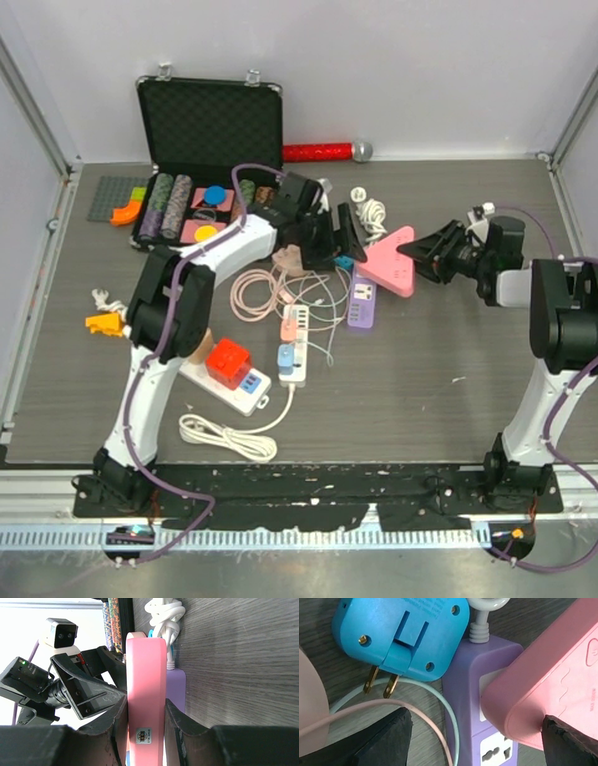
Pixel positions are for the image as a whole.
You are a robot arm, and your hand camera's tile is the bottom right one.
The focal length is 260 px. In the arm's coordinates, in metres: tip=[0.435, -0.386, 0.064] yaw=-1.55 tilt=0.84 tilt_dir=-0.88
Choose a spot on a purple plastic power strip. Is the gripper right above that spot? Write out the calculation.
Purple plastic power strip: pixel (486, 741)
Where the gripper would land: (443, 698)
Gap right in the picture ≈ 0.022 m
Gap up in the picture ≈ -0.033 m
Picture right, in the arm's axes = (cos(yaw), sin(yaw)) = (cos(-1.55), sin(-1.55)) = (0.021, -1.000)
Picture up, in the arm's axes = (-sin(yaw), cos(yaw)) = (1.000, 0.021)
Move = gap right × picture right + gap up × picture up = 0.022 × (0.021, -1.000) + (-0.033) × (1.000, 0.021) = (-0.033, -0.023) m
Target = tip + move = (0.435, -0.386) + (-0.033, -0.023) = (0.402, -0.409) m
Length of the move = √((-0.033)² + (-0.023)²) = 0.040 m
Lined up (within 0.02 m)? 0.040 ≥ 0.02, so no
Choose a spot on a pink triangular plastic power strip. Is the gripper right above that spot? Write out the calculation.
Pink triangular plastic power strip: pixel (584, 673)
Where the gripper would land: (443, 698)
Gap right in the picture ≈ 0.053 m
Gap up in the picture ≈ 0.024 m
Picture right, in the arm's axes = (cos(yaw), sin(yaw)) = (cos(-1.55), sin(-1.55)) = (0.021, -1.000)
Picture up, in the arm's axes = (-sin(yaw), cos(yaw)) = (1.000, 0.021)
Move = gap right × picture right + gap up × picture up = 0.053 × (0.021, -1.000) + 0.024 × (1.000, 0.021) = (0.025, -0.052) m
Target = tip + move = (0.435, -0.386) + (0.025, -0.052) = (0.460, -0.438) m
Length of the move = √(0.025² + (-0.052)²) = 0.058 m
Lined up (within 0.02 m)? 0.058 ≥ 0.02, so no
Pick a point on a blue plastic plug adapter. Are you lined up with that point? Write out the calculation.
Blue plastic plug adapter: pixel (401, 616)
Where the gripper would land: (443, 698)
Gap right in the picture ≈ -0.027 m
Gap up in the picture ≈ 0.056 m
Picture right, in the arm's axes = (cos(yaw), sin(yaw)) = (cos(-1.55), sin(-1.55)) = (0.021, -1.000)
Picture up, in the arm's axes = (-sin(yaw), cos(yaw)) = (1.000, 0.021)
Move = gap right × picture right + gap up × picture up = -0.027 × (0.021, -1.000) + 0.056 × (1.000, 0.021) = (0.055, 0.028) m
Target = tip + move = (0.435, -0.386) + (0.055, 0.028) = (0.490, -0.358) m
Length of the move = √(0.055² + 0.028²) = 0.062 m
Lined up (within 0.02 m)? 0.062 ≥ 0.02, so no
